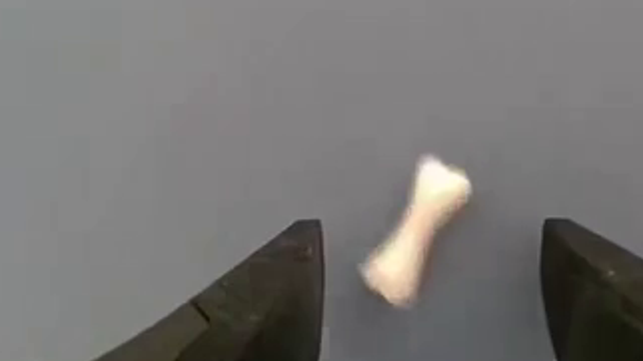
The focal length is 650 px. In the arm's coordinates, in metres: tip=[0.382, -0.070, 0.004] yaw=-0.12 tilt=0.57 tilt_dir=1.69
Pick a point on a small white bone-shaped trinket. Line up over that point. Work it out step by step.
Small white bone-shaped trinket: pixel (418, 232)
Spot straight below the gripper: (440, 250)
Offset right in the image ≈ -0.003 m
Offset up in the image ≈ 0.003 m
Image right, in the arm's axes = (cos(yaw), sin(yaw)) = (cos(-0.12), sin(-0.12)) = (0.993, -0.120)
Image up, in the arm's axes = (-sin(yaw), cos(yaw)) = (0.120, 0.993)
Move = offset right × image right + offset up × image up = -0.003 × (0.993, -0.120) + 0.003 × (0.120, 0.993) = (-0.003, 0.003) m
New position = tip + move = (0.382, -0.070) + (-0.003, 0.003) = (0.379, -0.067) m
Distance to move = √((-0.003)² + 0.003²) = 0.004 m
Lined up to begin with (within 0.02 m)? 0.004 < 0.02, so yes
